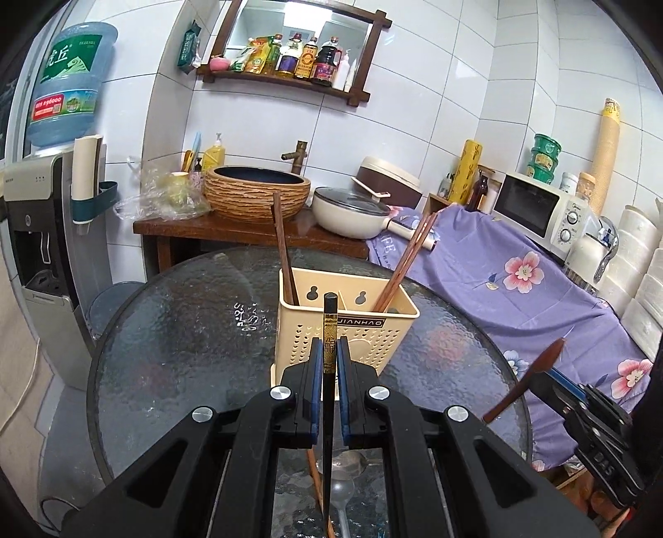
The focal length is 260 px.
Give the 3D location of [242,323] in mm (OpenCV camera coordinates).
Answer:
(-148, 74, 404)

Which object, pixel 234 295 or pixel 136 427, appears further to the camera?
pixel 234 295

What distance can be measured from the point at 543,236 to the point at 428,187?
71.7 centimetres

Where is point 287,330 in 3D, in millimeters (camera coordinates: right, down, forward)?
(-41, 48, 232)

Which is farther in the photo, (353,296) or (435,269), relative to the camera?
(435,269)

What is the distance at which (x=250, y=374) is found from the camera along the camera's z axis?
1.051 ft

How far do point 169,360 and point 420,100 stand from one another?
1.426 m

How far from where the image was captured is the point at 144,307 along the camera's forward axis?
0.357 meters

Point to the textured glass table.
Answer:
(248, 320)

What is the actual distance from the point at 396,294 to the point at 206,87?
3.846 feet

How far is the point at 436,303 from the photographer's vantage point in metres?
0.626

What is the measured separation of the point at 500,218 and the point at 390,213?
52.5 cm

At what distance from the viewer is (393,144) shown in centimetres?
112.2

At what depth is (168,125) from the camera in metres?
0.677

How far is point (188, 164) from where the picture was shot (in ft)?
2.924

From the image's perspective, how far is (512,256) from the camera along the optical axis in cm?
78.0

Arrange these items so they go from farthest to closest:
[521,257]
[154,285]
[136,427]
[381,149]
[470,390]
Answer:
[381,149] > [521,257] > [154,285] > [470,390] > [136,427]

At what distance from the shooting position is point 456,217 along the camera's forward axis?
1.057 m
